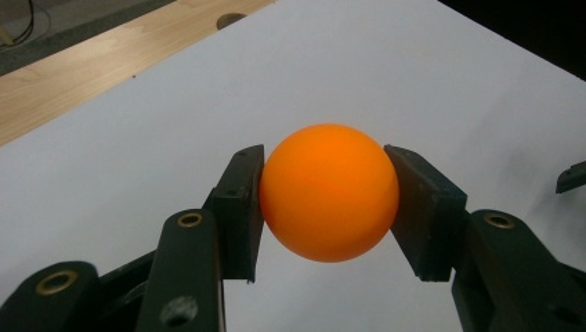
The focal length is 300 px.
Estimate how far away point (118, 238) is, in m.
0.222
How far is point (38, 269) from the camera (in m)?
0.207
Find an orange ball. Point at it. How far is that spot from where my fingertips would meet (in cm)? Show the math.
Where the fingertips would meet: pixel (319, 171), depth ≈ 11.2 cm
Orange ball: pixel (328, 180), depth ≈ 8.2 cm
Forward = object depth - fingertip depth = 8.2 - 11.2 = -3.0 cm
Right of the fingertips ≈ 0.0 cm
Down from the fingertips ≈ 0.2 cm
Straight-line distance = √(forward² + right² + down²) = √((-3.0)² + 0.0² + 0.2²) = 3.0 cm
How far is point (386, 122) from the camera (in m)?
0.307
